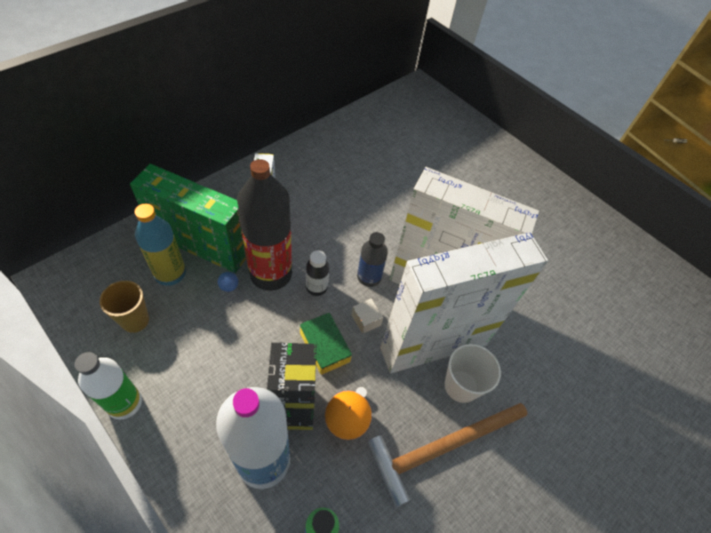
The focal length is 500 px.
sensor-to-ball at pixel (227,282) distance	97.1 cm
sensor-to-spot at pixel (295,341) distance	95.4 cm
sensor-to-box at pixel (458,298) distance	74.1 cm
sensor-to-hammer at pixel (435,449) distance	84.0 cm
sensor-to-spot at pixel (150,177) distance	93.5 cm
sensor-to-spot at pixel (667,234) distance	115.0 cm
